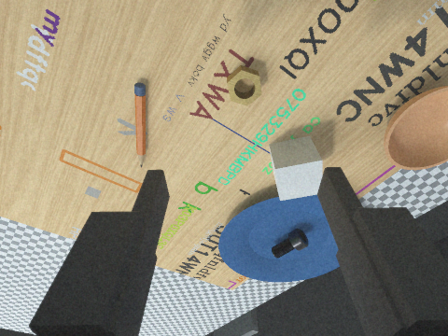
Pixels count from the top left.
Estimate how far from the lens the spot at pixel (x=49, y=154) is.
254 mm
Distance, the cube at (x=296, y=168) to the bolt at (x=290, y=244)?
139 mm
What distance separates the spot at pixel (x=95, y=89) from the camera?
213 mm
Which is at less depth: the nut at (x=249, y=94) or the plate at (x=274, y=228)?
the nut
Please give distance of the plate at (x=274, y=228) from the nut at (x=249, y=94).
183 mm
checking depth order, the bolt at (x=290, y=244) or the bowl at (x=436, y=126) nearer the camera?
the bowl
